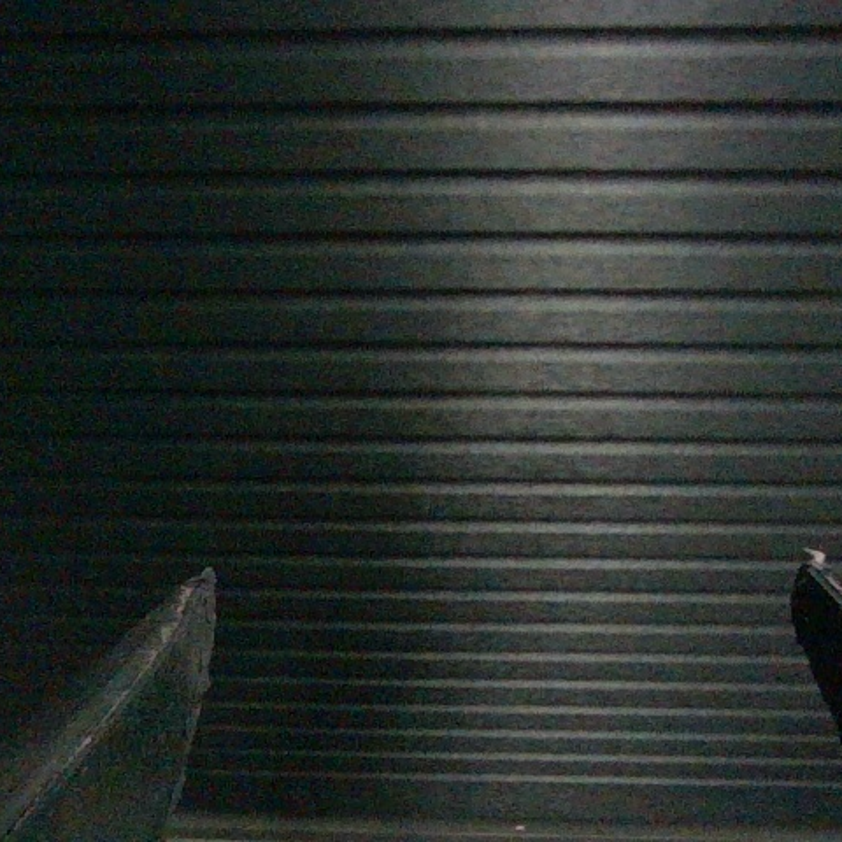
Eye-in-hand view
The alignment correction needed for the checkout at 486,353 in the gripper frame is 0.011 m to the right and 0.045 m down.
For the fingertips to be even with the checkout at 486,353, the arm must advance 0.191 m.
